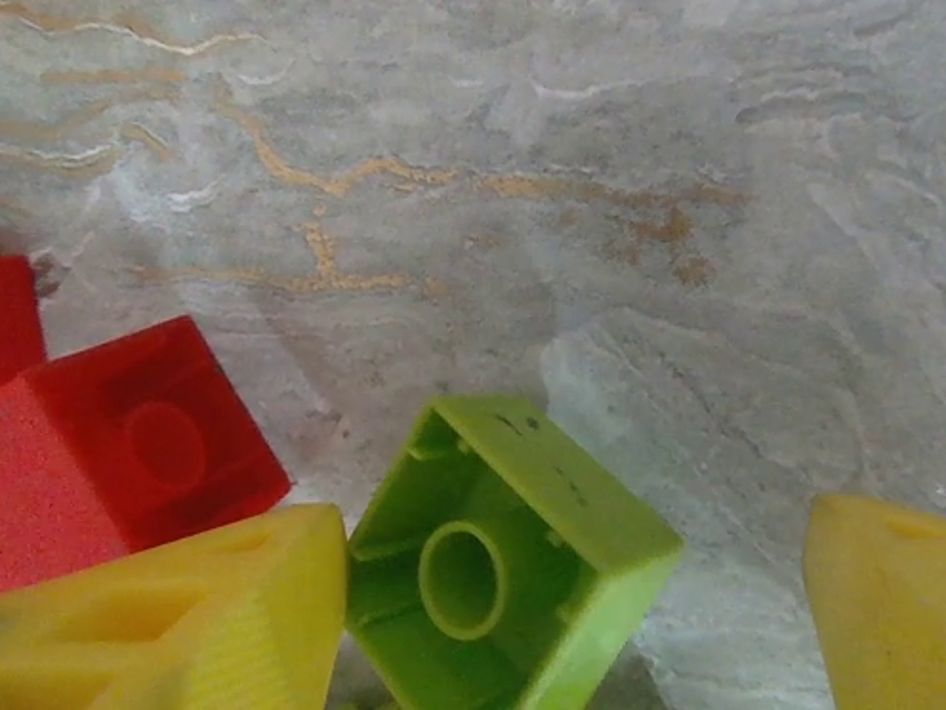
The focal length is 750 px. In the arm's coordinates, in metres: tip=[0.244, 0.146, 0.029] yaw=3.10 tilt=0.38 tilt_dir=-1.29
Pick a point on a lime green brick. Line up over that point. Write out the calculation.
Lime green brick: at (500, 556)
Going straight down, the gripper lands at: (577, 535)
Offset right in the picture ≈ -0.008 m
Offset up in the picture ≈ 0.002 m
Picture right, in the arm's axes = (cos(yaw), sin(yaw)) = (cos(3.10), sin(3.10)) = (-0.999, 0.042)
Picture up, in the arm's axes = (-sin(yaw), cos(yaw)) = (-0.042, -0.999)
Move = offset right × picture right + offset up × picture up = -0.008 × (-0.999, 0.042) + 0.002 × (-0.042, -0.999) = (0.008, -0.002) m
Target = tip + move = (0.244, 0.146) + (0.008, -0.002) = (0.252, 0.144) m
Length of the move = √(0.008² + (-0.002)²) = 0.008 m
Already lined up (within 0.02 m)? 0.008 < 0.02, so yes
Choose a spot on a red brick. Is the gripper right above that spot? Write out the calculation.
Red brick: at (117, 455)
Going straight down, the gripper lands at: (577, 535)
Offset right in the picture ≈ -0.055 m
Offset up in the picture ≈ 0.013 m
Picture right, in the arm's axes = (cos(yaw), sin(yaw)) = (cos(3.10), sin(3.10)) = (-0.999, 0.042)
Picture up, in the arm's axes = (-sin(yaw), cos(yaw)) = (-0.042, -0.999)
Move = offset right × picture right + offset up × picture up = -0.055 × (-0.999, 0.042) + 0.013 × (-0.042, -0.999) = (0.054, -0.015) m
Target = tip + move = (0.244, 0.146) + (0.054, -0.015) = (0.298, 0.131) m
Length of the move = √(0.054² + (-0.015)²) = 0.056 m
Lined up (within 0.02 m)? 0.056 ≥ 0.02, so no
